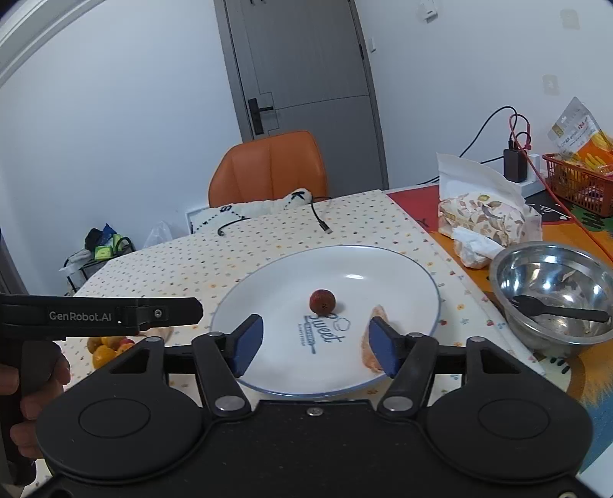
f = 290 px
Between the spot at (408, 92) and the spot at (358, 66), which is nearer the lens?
the spot at (408, 92)
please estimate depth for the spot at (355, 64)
about 1.51m
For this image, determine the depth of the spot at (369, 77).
about 1.55m
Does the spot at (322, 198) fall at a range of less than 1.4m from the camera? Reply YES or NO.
YES
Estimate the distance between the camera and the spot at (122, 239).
about 1.65m
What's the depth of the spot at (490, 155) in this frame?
about 0.78m
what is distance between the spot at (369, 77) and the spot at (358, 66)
about 0.10m
